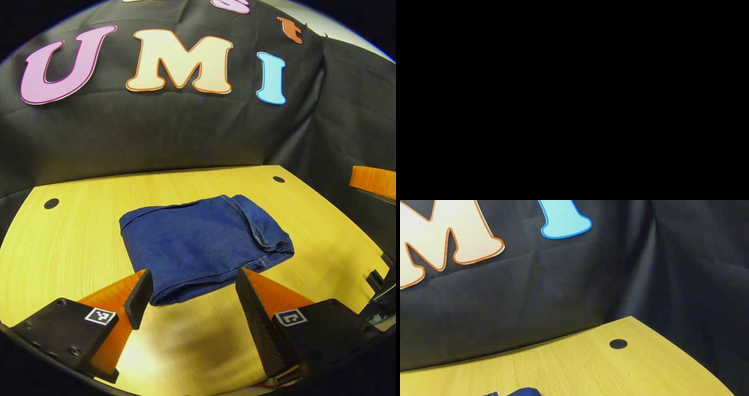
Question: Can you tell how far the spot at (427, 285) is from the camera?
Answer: 21.6 in

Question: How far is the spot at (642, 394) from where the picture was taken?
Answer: 18.0 in

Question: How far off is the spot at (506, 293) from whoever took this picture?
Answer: 25.5 in

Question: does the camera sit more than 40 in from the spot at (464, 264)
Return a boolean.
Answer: false

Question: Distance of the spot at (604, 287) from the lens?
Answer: 31.2 in

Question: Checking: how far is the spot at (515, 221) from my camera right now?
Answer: 24.4 in

